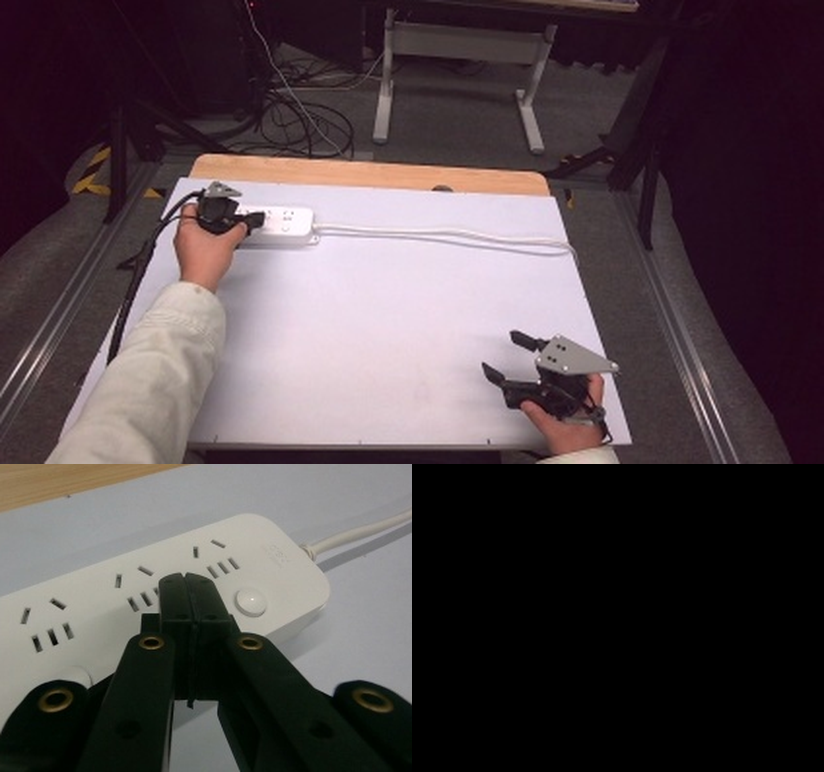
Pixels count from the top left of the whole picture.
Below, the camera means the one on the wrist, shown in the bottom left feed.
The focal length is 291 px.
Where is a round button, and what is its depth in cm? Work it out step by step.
Pixel: (251, 601)
Edge pixels: (236, 601), (265, 601)
Span in pixels = 265 - 236 = 29 px
Actual span ~ 1.4 cm
Depth = focal length * actual span / span in pixels = 291 * 1.4 / 29 = 14.0 cm
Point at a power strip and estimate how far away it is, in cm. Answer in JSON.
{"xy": [101, 627], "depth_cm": 12.0}
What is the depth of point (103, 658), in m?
0.113
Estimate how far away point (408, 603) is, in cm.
18.3
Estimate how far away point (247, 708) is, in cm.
6.6
